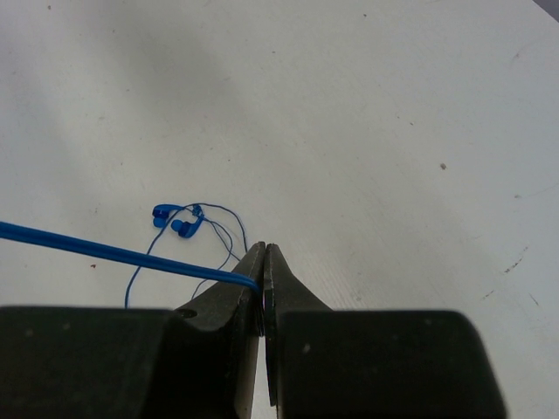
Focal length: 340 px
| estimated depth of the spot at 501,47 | 14.8 in |
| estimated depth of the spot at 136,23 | 16.8 in |
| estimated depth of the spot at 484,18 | 15.3 in |
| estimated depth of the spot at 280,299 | 3.4 in |
